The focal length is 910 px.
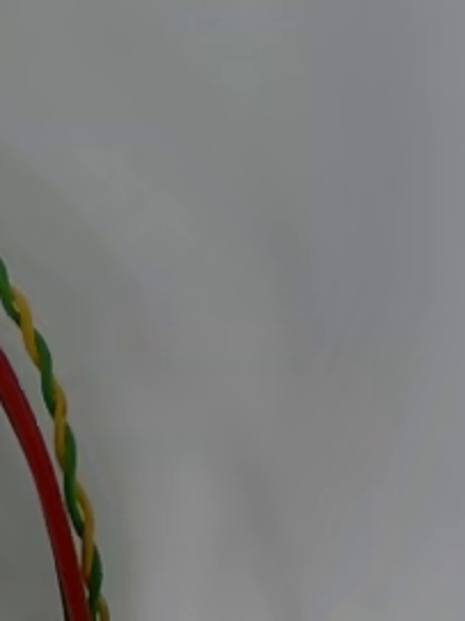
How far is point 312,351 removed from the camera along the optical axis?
110mm

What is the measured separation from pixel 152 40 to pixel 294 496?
0.186 feet

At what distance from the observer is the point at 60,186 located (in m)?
0.104

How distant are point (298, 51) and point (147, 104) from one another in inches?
0.67

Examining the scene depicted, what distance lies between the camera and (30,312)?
0.107 m

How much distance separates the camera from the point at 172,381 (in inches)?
4.33

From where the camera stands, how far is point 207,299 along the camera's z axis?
0.108 metres

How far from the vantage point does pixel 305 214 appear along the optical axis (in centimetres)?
10.7

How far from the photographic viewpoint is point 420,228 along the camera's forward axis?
10.8 cm

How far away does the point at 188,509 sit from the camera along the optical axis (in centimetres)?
11.4

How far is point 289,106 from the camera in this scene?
10.4cm

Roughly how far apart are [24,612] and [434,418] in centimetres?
5.9

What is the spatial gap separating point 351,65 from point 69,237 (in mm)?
36

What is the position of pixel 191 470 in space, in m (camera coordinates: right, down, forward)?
(-0.005, 0.020, 0.113)

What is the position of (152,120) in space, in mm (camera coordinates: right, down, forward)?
(-9, -21, 103)

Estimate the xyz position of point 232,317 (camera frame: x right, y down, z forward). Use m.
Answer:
(0.000, 0.001, 0.109)

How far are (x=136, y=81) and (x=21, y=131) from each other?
14 mm
